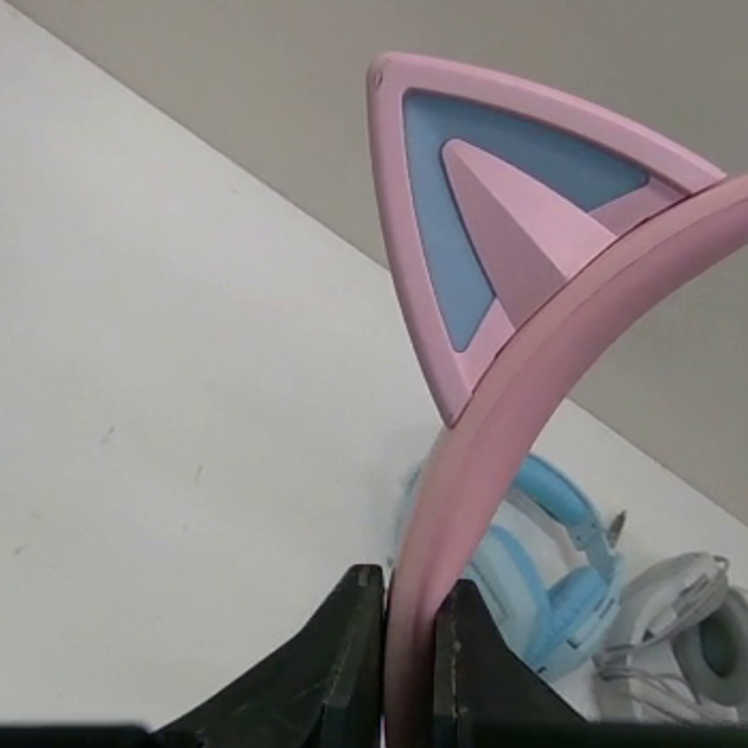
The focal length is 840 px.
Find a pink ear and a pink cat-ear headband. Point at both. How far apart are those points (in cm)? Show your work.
Pink ear: at (511, 180), depth ≈ 11.8 cm
Pink cat-ear headband: at (543, 221), depth ≈ 11.8 cm
Gap across the image ≈ 0.7 cm
Depth gap = 11.8 − 11.8 = 0.0 cm
Total distance = √(gap across the image² + depth gap²) = √(0.7² + 0.0²) = 0.7 cm
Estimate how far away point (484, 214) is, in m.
0.118
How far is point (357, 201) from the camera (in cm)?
75.3
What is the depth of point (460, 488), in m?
0.121
